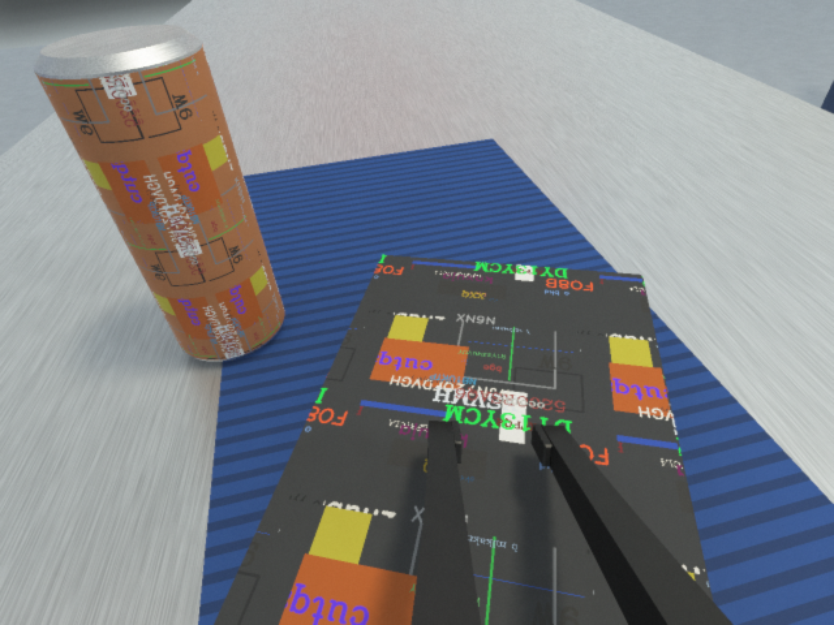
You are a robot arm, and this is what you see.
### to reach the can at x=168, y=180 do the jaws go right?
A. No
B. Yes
A

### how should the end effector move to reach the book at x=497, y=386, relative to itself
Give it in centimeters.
right: 0.5 cm / up: 0.4 cm / forward: 3.2 cm

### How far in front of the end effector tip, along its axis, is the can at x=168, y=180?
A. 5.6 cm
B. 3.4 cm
B

